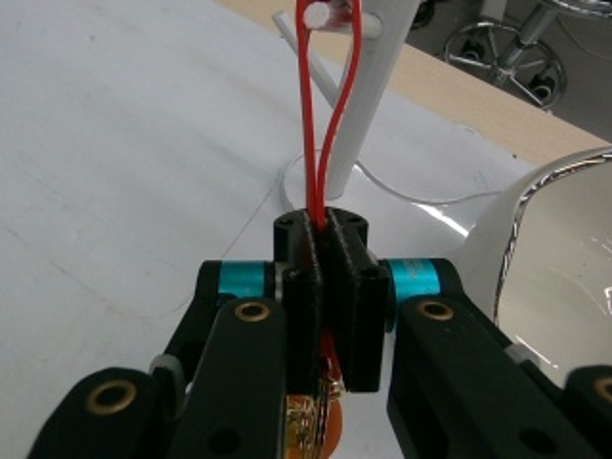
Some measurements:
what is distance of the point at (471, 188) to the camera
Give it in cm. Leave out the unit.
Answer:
29.3
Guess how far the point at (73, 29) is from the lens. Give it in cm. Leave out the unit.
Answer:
31.1
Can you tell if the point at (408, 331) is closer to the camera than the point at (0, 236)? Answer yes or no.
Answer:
yes
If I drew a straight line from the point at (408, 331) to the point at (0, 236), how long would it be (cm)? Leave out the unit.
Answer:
25.8
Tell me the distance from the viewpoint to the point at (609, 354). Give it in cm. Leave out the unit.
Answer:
23.6
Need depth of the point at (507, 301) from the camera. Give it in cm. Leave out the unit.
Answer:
24.6
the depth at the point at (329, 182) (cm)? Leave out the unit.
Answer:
25.0
